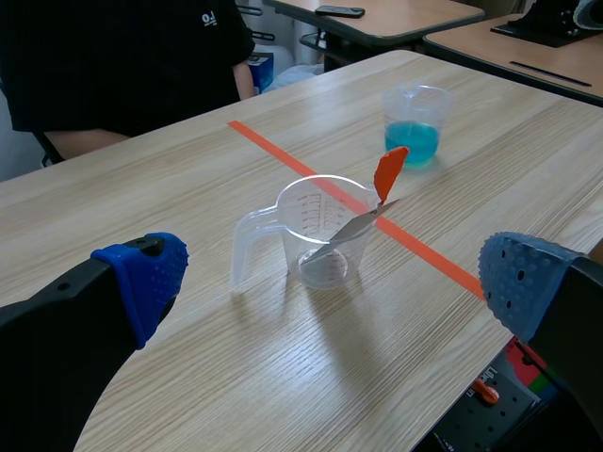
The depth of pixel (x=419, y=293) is 37.3 centimeters.
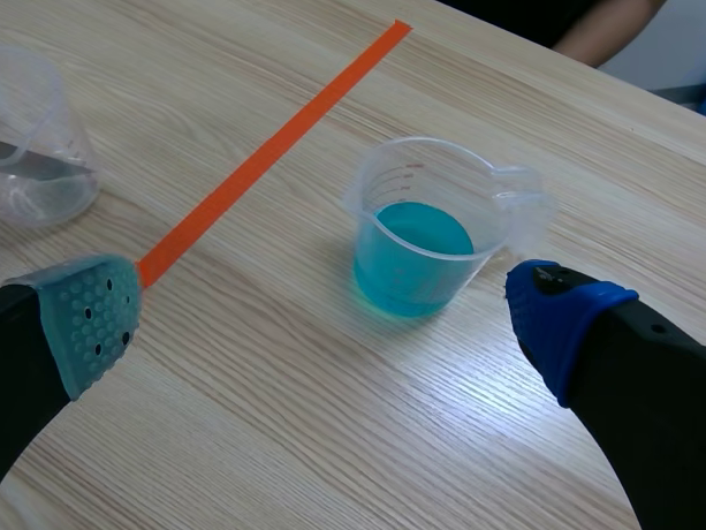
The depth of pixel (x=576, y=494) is 26.0 centimeters.
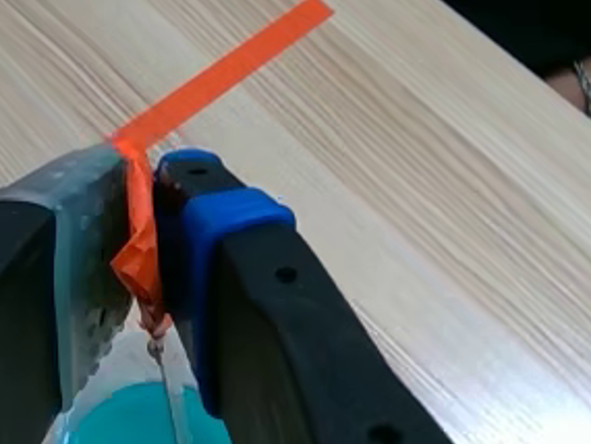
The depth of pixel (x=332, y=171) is 47.1 centimeters.
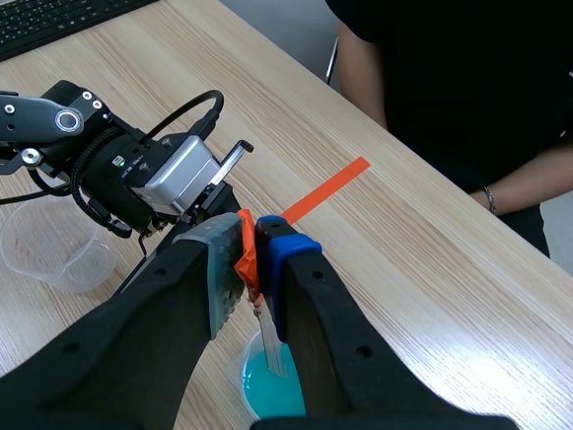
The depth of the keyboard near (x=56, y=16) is 65.6 centimeters.
